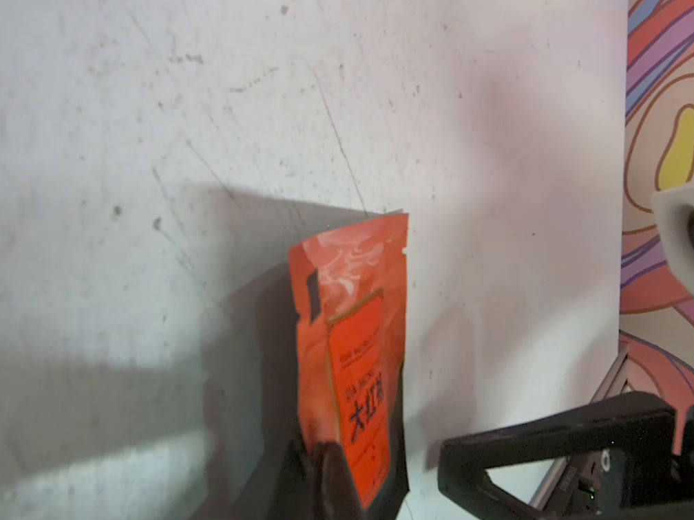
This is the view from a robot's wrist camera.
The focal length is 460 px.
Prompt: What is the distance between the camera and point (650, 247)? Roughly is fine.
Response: Somewhere near 56 centimeters.

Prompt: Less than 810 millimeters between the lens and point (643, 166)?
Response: Yes

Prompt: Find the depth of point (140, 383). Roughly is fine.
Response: It's about 8 centimeters away.

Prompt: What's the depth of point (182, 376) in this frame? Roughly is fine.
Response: About 9 centimeters.

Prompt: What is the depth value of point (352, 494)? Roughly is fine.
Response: About 8 centimeters.

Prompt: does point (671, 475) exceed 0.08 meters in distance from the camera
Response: Yes

